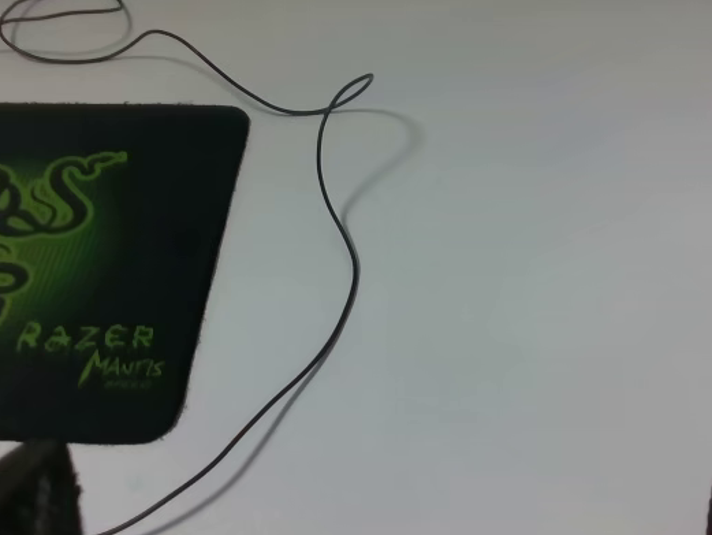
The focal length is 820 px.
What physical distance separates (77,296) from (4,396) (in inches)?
2.64

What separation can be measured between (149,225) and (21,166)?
0.347 ft

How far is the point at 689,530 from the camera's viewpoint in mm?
357

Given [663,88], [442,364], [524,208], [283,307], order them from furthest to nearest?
[663,88]
[524,208]
[283,307]
[442,364]

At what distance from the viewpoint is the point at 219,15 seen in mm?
631

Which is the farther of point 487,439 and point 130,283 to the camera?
point 130,283

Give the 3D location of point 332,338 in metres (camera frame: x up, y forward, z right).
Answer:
(-0.038, 0.436, -0.012)

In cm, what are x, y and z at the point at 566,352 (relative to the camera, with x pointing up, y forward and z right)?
(-4.3, 42.0, 10.7)

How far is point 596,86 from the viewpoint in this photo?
0.549 metres

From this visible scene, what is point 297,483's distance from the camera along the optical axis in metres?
0.385

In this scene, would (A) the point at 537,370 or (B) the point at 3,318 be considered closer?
(A) the point at 537,370

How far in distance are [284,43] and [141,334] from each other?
263mm

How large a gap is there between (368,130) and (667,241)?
19.7cm

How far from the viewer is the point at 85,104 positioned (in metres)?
0.570

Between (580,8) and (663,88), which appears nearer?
(663,88)

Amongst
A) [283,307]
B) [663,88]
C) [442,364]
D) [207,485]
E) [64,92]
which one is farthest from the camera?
[64,92]

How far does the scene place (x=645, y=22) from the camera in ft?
1.929

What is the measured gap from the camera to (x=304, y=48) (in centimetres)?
59.8

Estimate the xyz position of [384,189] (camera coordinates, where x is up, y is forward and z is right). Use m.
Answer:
(0.048, 0.503, 0.018)

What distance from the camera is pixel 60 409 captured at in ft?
1.367

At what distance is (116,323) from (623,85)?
1.163ft

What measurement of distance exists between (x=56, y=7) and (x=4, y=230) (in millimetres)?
241

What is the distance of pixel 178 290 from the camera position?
0.461m
